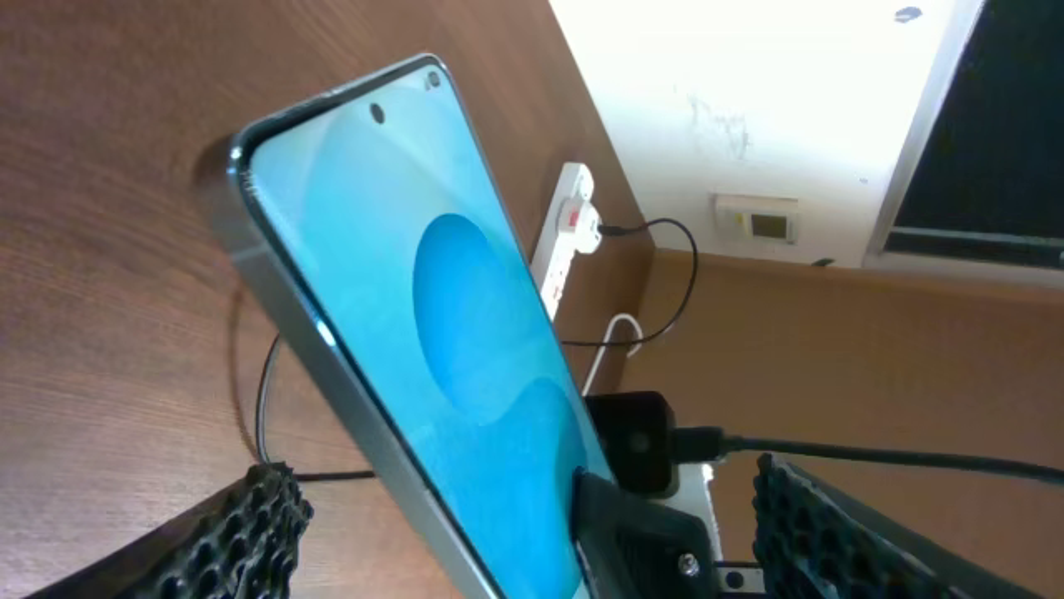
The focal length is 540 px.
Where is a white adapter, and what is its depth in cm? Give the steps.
Pixel: (571, 235)
Edge pixels: (540, 233), (594, 250)
Span in pixels = sqrt((594 - 540)^2 + (250 - 233)^2) = 57 px
Actual span: about 6.7 cm
Distance = focal length * actual span / span in pixels = 540 * 6.7 / 57 = 63.5 cm
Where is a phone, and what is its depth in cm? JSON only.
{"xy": [363, 227], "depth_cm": 8.4}
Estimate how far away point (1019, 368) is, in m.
0.77
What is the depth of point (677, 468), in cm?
22.5
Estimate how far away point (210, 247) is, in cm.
30.2
